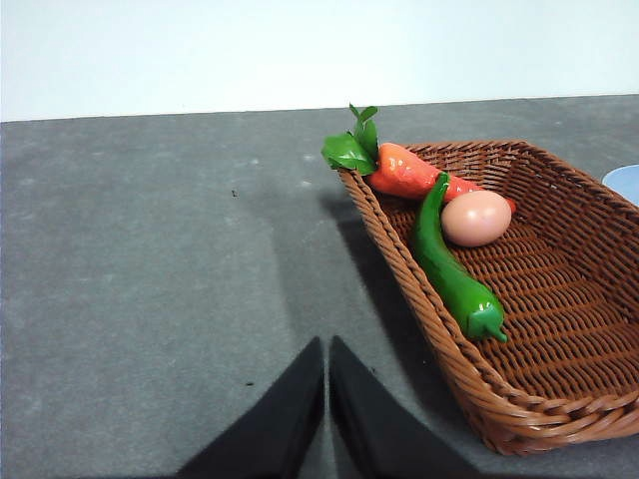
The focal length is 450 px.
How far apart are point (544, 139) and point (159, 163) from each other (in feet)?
1.673

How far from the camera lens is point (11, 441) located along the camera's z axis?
231 mm

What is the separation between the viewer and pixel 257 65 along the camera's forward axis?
0.681 meters

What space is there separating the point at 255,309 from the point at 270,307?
0.035ft

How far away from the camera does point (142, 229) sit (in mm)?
408

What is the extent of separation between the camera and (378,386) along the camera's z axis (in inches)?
3.64

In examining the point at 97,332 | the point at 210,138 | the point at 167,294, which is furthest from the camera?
the point at 210,138

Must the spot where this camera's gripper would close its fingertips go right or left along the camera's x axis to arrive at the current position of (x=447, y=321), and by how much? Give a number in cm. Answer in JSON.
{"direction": "right", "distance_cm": 5.7}

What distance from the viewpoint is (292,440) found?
0.075 metres

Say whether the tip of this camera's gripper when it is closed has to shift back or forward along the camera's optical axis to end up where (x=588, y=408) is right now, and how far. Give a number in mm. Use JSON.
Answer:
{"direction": "forward", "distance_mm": 53}

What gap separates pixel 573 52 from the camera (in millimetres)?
782

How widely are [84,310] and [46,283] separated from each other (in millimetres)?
50

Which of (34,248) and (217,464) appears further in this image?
(34,248)

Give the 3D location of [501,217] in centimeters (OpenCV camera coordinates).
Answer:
(13.5, -1.8, 35.1)

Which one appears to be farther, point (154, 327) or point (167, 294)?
point (167, 294)

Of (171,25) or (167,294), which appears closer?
(167,294)

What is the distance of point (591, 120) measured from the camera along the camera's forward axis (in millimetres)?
706

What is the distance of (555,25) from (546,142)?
267 millimetres

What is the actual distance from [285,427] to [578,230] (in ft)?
1.134

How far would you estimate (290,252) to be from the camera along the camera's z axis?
0.380 m

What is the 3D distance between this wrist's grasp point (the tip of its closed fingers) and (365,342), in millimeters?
177

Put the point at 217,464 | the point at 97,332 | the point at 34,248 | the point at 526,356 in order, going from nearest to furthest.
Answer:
the point at 217,464 → the point at 526,356 → the point at 97,332 → the point at 34,248

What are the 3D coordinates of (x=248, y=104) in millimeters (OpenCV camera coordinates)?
(-123, -213, 710)

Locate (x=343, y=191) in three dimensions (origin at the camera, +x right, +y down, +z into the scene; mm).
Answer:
(18, -52, 483)

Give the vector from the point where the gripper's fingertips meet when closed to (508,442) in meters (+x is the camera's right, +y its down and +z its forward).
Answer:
(0.083, 0.064, 0.088)

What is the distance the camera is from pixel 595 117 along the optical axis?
2.368 ft

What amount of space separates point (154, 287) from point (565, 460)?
0.922 feet
